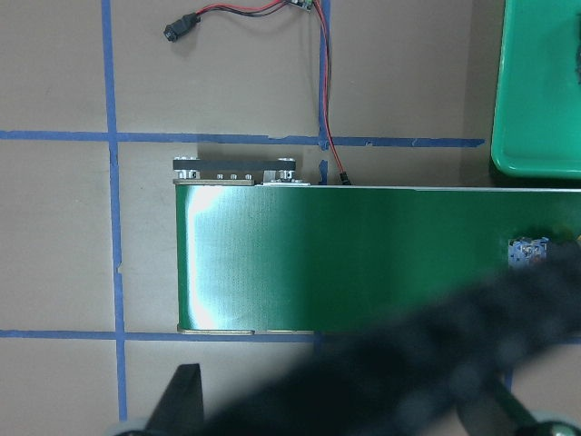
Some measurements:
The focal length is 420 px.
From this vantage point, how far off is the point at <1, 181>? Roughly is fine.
49 cm
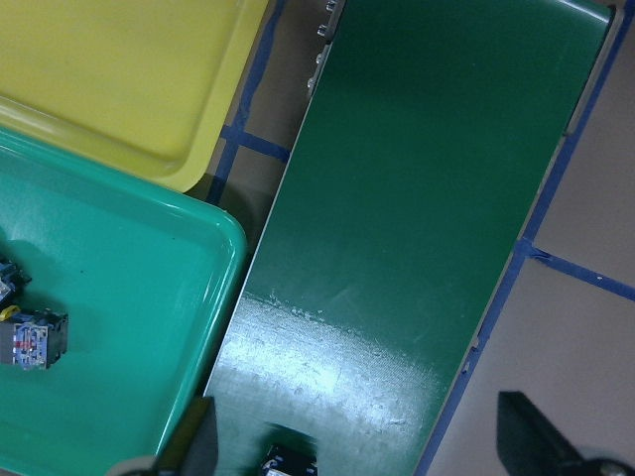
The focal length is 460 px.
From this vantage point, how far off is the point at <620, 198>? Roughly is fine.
36 cm
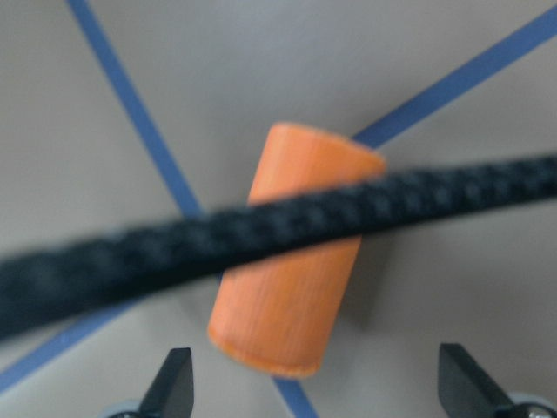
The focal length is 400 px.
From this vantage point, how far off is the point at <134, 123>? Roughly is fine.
20 cm
